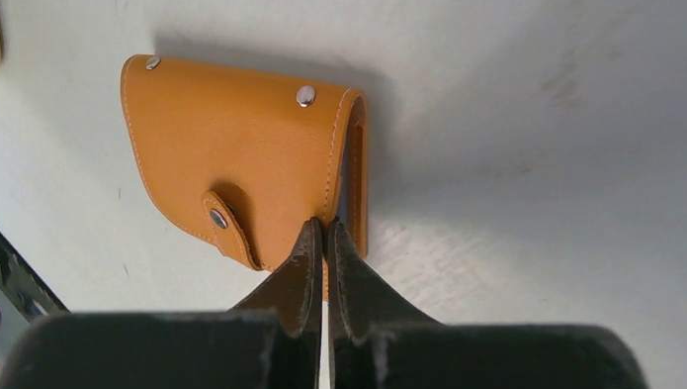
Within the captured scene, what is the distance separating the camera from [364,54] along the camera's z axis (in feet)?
0.418

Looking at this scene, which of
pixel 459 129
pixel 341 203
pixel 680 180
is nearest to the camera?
pixel 680 180

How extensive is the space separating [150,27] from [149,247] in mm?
140

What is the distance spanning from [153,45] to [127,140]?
6.5 centimetres

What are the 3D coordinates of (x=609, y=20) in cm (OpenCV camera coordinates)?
(5.9, -3.8, 9.4)

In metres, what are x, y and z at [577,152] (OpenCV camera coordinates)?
(0.060, -0.011, 0.110)

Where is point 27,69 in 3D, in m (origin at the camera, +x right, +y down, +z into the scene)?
(-0.185, -0.073, 0.239)

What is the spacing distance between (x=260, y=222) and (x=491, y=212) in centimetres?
8.1

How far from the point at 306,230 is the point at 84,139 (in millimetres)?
182

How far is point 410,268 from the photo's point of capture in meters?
0.156

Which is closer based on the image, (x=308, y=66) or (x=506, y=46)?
(x=506, y=46)

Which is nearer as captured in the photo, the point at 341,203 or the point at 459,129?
the point at 459,129

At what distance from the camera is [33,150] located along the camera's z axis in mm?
286

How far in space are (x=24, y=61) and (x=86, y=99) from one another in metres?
0.058

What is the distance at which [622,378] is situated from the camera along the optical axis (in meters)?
0.031

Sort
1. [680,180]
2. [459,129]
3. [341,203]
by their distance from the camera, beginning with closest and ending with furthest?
[680,180], [459,129], [341,203]

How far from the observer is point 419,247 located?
0.492ft

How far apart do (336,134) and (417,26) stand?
0.123ft

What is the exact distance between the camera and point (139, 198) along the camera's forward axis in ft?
0.777

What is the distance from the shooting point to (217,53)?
0.517ft

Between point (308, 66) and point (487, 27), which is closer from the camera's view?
point (487, 27)

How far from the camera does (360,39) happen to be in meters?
0.126

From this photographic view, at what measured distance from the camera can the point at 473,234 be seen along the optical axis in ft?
0.447
